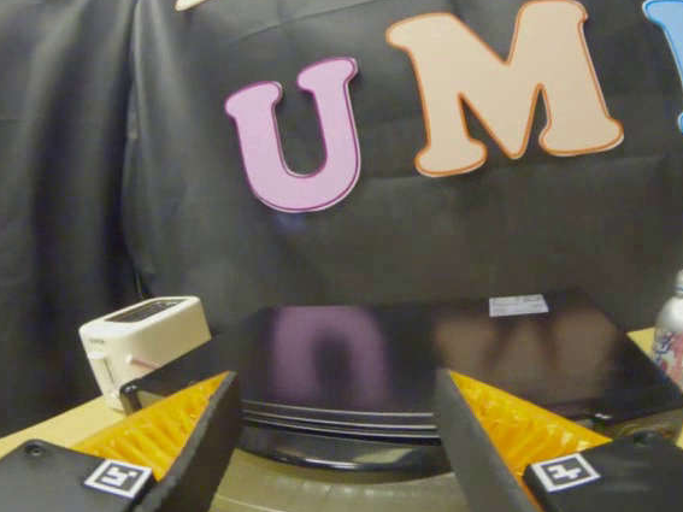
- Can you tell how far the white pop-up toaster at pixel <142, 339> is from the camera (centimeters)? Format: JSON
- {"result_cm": 51.0}
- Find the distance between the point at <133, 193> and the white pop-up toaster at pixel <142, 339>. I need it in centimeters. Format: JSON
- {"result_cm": 51.3}
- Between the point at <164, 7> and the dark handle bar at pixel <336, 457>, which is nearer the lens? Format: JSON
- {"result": "dark handle bar at pixel <336, 457>"}
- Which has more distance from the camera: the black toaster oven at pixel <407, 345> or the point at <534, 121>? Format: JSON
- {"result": "point at <534, 121>"}
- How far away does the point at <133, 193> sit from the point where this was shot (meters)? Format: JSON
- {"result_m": 0.855}
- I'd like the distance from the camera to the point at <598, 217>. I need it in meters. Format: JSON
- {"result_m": 0.577}
